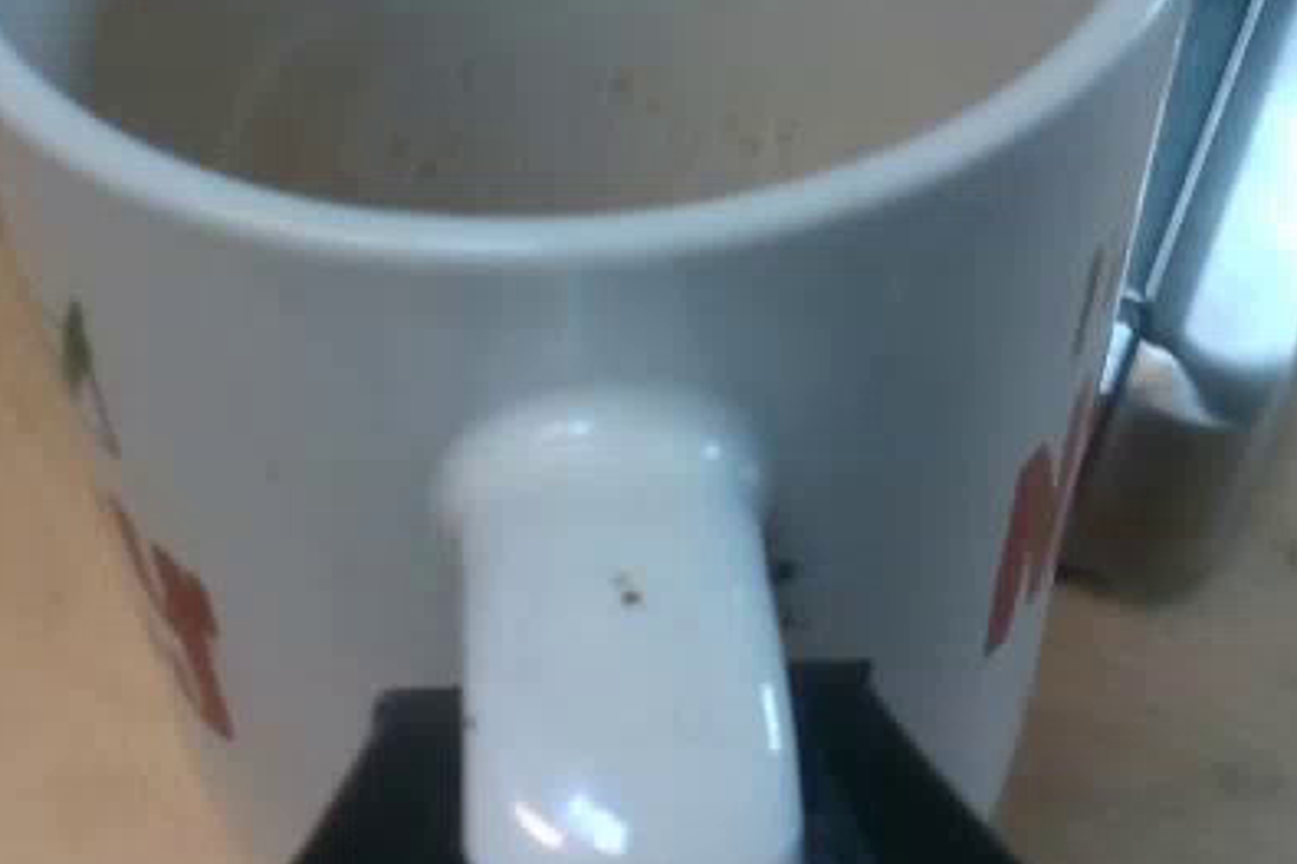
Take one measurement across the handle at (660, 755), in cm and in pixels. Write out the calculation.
True size: about 1.5 cm
Endpoints: (463, 768), (790, 747)
Apparent size = sqrt((790 - 463)^2 + (768 - 747)^2) = 328 px
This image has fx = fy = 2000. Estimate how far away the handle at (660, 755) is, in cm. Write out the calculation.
Depth = focal length * true size / apparent size = 2000 * 1.5 / 328 = 9.1 cm
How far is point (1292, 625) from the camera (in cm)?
34.3
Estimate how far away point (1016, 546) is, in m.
0.15
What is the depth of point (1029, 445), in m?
0.14
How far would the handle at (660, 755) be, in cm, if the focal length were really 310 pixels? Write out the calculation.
Depth = focal length * true size / apparent size = 310 * 1.5 / 328 = 1.4 cm
